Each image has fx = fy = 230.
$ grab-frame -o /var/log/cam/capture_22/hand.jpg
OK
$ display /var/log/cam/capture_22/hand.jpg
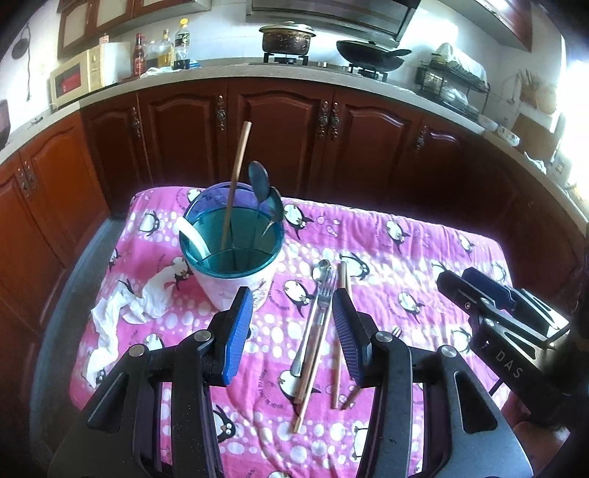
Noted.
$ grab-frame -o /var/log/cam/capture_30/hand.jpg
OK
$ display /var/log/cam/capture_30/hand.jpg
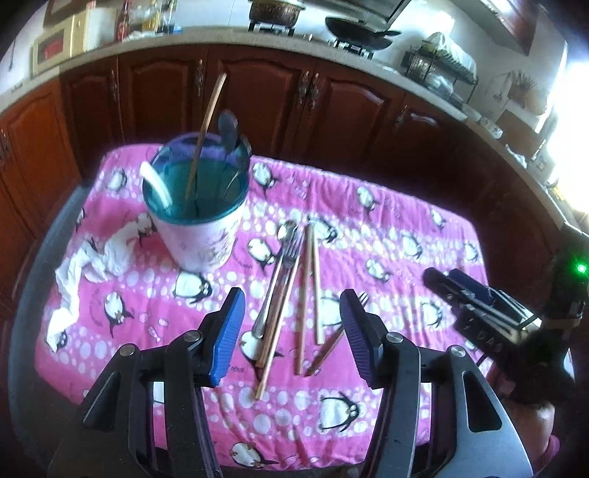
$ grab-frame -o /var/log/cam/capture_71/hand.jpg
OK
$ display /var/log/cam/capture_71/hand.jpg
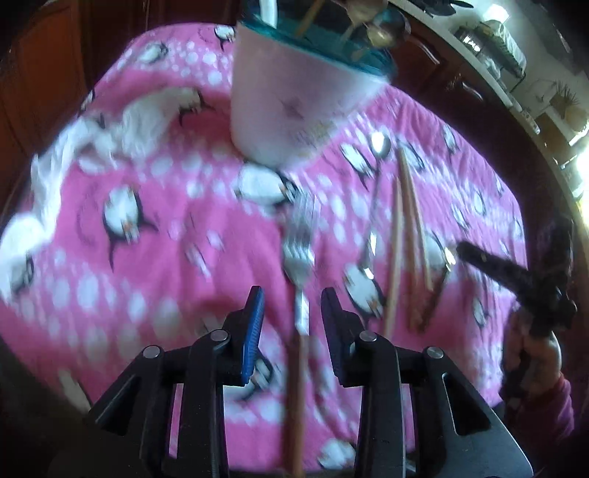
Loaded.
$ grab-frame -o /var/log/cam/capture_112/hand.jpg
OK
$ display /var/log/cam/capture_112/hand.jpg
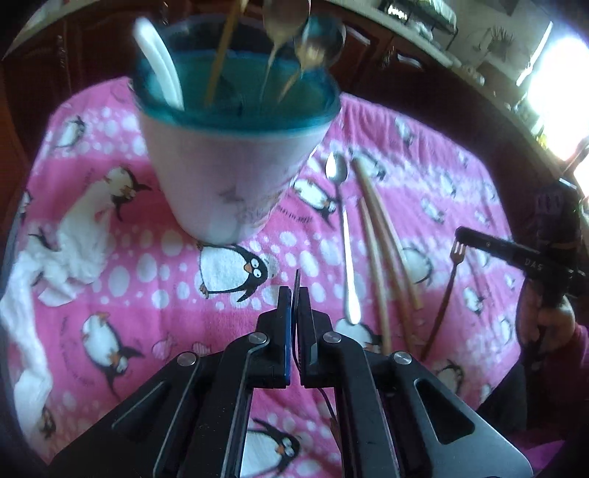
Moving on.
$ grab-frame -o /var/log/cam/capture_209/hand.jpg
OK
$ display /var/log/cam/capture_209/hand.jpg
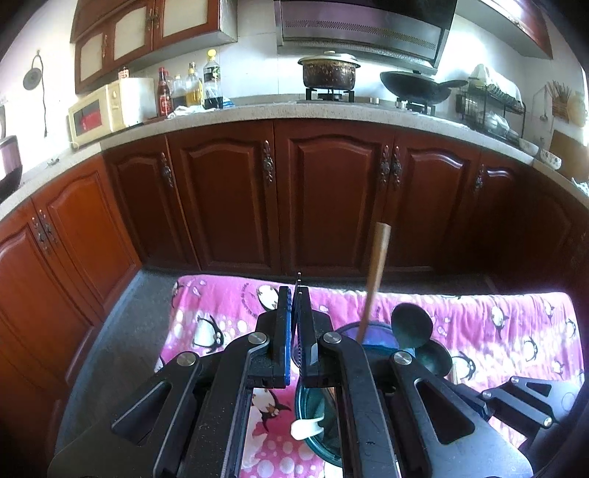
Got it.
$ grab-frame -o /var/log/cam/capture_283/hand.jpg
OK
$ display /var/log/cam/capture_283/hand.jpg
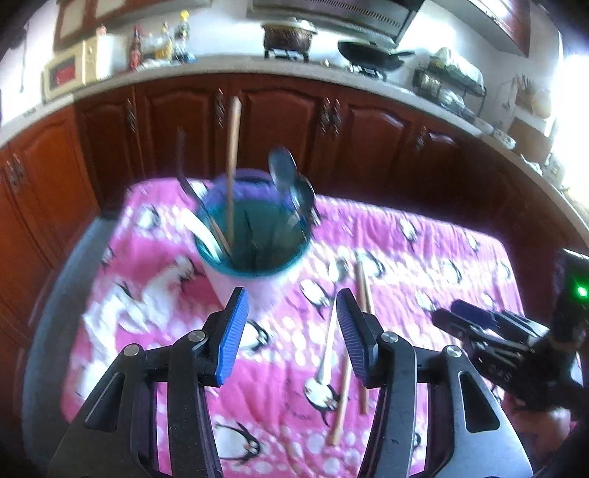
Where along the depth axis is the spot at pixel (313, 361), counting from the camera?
242 mm.
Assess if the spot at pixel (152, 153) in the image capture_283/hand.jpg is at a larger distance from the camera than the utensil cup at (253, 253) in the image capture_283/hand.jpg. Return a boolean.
True
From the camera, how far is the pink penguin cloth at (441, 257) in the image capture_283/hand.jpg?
380 mm.
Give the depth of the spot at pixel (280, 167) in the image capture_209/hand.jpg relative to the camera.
744 mm.
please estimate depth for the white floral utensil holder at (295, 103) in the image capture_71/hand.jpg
121 mm.
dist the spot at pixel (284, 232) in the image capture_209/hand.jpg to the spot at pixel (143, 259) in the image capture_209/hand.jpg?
822 mm.
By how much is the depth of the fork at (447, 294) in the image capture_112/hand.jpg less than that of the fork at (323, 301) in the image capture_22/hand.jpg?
125 mm.
